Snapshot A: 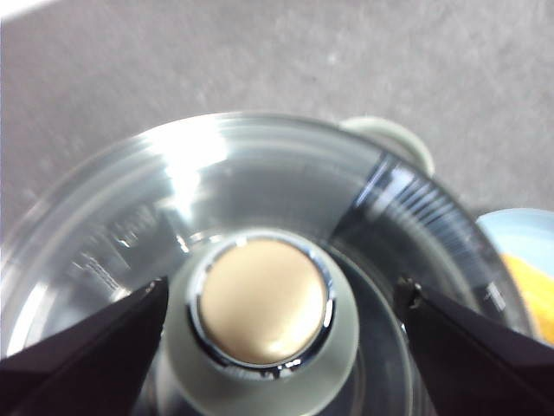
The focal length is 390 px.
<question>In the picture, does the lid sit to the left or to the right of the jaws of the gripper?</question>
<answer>left</answer>
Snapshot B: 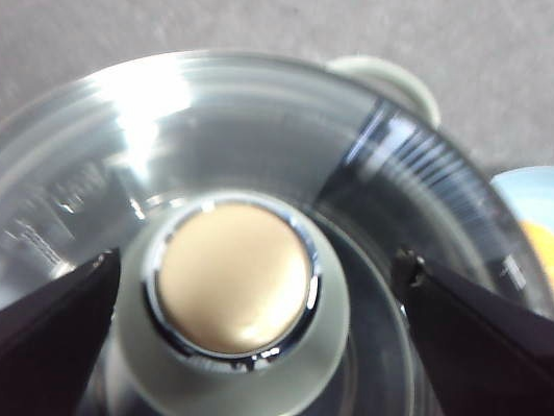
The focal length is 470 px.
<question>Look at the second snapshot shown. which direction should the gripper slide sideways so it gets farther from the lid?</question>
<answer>right</answer>
